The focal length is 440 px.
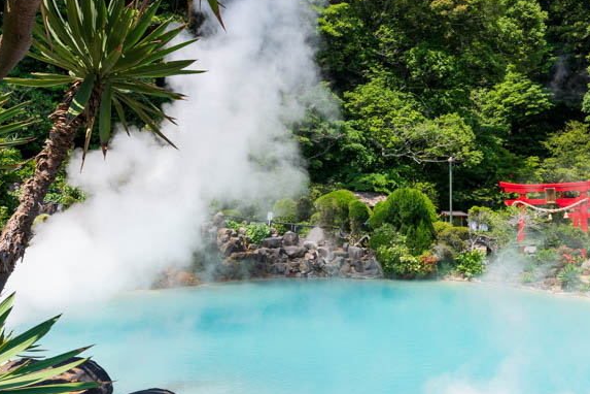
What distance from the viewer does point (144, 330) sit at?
25.0ft

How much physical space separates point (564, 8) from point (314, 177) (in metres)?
13.8

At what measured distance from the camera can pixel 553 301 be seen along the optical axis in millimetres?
10305

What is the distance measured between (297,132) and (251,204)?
168 inches

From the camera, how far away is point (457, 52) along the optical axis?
816 inches

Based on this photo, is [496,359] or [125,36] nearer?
[125,36]

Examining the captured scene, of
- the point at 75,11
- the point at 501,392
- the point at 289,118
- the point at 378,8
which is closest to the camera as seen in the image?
the point at 75,11

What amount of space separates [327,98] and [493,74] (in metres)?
8.45

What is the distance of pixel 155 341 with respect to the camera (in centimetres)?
701

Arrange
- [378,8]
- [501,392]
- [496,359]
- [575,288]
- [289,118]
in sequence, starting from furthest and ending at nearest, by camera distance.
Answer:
[378,8] > [289,118] > [575,288] > [496,359] > [501,392]

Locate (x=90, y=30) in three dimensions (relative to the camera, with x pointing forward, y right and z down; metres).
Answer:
(2.74, -1.23, -0.99)

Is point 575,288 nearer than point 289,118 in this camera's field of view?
Yes

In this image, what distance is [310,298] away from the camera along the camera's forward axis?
34.7 ft

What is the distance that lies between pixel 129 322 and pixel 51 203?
5196 mm

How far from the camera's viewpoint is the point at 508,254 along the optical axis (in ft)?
42.9

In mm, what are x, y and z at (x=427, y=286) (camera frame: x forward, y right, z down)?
(12322, 3779, 2555)

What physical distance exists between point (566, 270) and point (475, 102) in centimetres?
1077

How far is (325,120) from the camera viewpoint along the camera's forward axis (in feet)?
59.8

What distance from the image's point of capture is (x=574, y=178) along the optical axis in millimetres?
15963

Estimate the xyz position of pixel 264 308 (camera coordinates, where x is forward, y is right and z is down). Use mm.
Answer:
(9514, -675, 2466)

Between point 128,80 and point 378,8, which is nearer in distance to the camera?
point 128,80

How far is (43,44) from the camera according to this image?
279 centimetres

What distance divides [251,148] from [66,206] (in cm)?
649
